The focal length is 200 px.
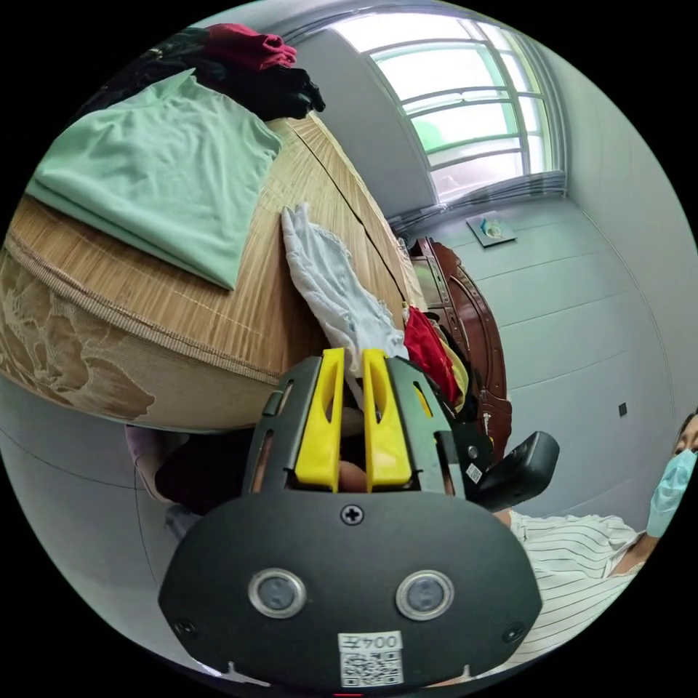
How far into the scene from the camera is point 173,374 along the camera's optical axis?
6.17 inches

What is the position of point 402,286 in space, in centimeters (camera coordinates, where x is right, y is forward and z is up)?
(38.9, 147.4, 52.5)

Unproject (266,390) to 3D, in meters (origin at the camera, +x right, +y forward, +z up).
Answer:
(-0.105, 0.240, -0.043)

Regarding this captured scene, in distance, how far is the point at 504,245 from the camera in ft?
6.548

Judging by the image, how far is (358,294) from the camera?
56.1cm

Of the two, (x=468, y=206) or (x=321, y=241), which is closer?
(x=321, y=241)

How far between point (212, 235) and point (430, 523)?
0.298m

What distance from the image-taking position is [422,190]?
85.04 inches

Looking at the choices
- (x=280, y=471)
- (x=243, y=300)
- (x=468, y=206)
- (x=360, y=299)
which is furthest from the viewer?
(x=468, y=206)

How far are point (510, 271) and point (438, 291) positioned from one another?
1.011 m

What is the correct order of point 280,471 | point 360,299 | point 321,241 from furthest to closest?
point 360,299 → point 321,241 → point 280,471

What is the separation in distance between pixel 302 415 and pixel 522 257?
3031 mm

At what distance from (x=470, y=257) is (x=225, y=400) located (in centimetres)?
296.4

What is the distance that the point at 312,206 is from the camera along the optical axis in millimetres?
469

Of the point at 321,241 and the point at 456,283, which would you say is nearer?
the point at 321,241

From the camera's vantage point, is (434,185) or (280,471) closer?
(280,471)

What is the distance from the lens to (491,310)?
6.337 feet

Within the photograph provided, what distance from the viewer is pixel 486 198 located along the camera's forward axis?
81.01 inches

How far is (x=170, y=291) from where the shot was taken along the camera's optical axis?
0.478 feet

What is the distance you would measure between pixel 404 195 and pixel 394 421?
123.49 inches

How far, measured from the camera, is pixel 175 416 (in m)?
0.195

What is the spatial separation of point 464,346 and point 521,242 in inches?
71.20

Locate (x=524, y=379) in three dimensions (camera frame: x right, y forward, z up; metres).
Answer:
(1.680, 1.560, -0.227)
